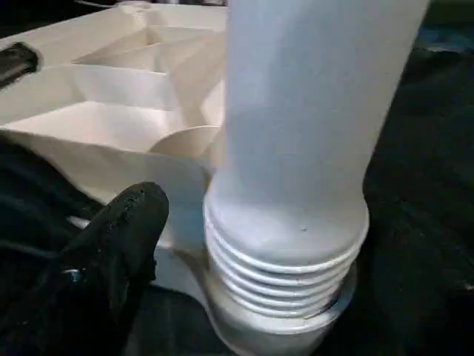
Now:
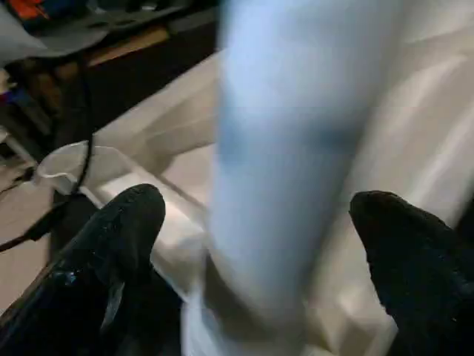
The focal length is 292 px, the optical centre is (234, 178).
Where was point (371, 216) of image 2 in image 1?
on the gripper
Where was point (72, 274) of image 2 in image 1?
on the gripper
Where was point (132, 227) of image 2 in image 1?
on the gripper
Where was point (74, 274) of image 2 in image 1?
on the gripper
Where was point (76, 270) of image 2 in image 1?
on the gripper
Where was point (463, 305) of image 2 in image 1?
on the gripper
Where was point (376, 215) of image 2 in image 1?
on the gripper
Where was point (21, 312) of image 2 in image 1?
on the gripper
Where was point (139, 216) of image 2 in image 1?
on the gripper
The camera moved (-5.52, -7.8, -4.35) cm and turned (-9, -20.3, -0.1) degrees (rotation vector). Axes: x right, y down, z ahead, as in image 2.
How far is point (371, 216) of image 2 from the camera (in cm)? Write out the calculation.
Same point in image 1: it moves with the camera, so can't triangulate
Depth ~ 8.3 cm
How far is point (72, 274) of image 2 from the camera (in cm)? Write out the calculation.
Same point in image 1: it moves with the camera, so can't triangulate
Depth ~ 5.8 cm
